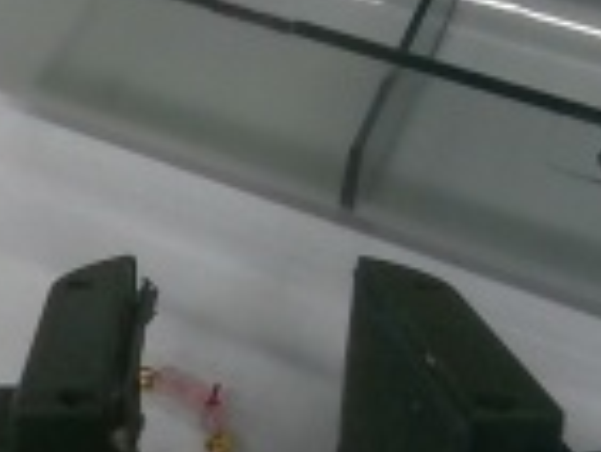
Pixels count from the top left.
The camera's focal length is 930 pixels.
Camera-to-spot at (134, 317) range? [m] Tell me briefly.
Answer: Around 0.091m.
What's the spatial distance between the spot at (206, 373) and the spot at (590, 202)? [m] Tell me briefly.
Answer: About 0.056m.
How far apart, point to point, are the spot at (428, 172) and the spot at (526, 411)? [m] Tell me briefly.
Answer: They're about 0.056m apart.
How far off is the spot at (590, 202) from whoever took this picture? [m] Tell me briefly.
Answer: 0.116m from the camera.
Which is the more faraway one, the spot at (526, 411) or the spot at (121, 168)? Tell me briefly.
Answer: The spot at (121, 168) is deeper.
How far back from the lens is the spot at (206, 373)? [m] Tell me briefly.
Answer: I'd estimate 0.134m.
